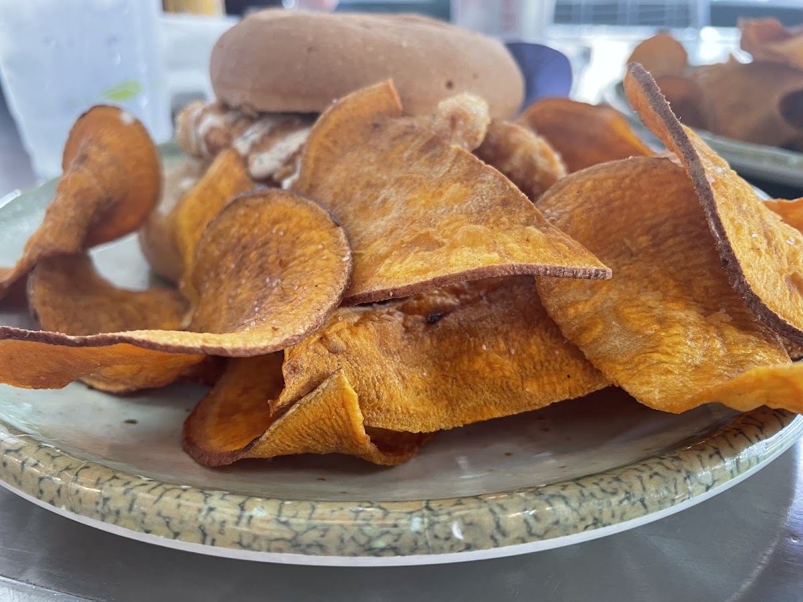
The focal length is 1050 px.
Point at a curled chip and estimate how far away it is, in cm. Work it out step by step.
Location: (396, 376)
Endpoints: (187, 427), (563, 337)
Span in the image = sqrt((563 - 187)**2 + (427 - 337)**2) = 387 px
Physical span ~ 9.0 cm
Depth = focal length * physical span / span in the image = 1050 * 9.0 / 387 = 24.4 cm
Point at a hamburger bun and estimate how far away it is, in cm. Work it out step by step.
Location: (357, 63)
Endpoints: (212, 57), (518, 67)
Span in the image = sqrt((518 - 212)**2 + (67 - 57)**2) = 306 px
Physical span ~ 9.6 cm
Depth = focal length * physical span / span in the image = 1050 * 9.6 / 306 = 32.9 cm
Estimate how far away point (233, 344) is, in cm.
22.1
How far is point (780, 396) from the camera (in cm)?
21.9
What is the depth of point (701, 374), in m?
0.232
